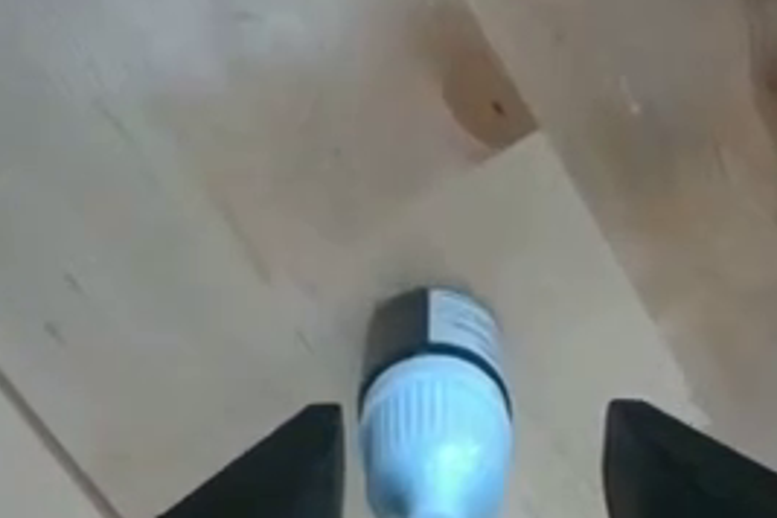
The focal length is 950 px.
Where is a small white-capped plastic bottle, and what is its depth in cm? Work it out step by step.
Pixel: (435, 420)
Edge pixels: (359, 424), (513, 424)
Span in pixels = 513 - 359 = 154 px
True span ≈ 1.7 cm
Depth = focal length × true span / span in pixels = 950 × 1.7 / 154 = 10.5 cm
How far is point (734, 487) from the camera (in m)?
0.083
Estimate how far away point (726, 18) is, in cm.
12.0
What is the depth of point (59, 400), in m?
0.141
